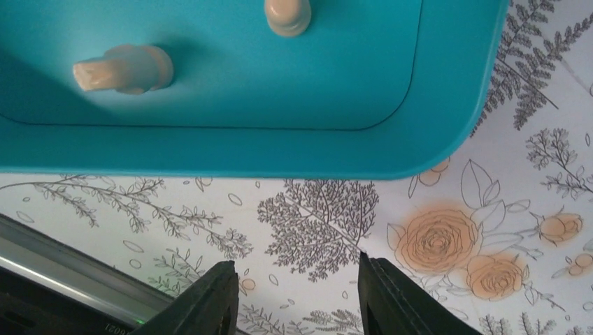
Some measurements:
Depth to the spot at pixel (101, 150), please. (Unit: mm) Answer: 93
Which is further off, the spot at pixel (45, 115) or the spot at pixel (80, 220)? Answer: spot at pixel (80, 220)
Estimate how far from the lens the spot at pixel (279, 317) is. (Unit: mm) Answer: 172
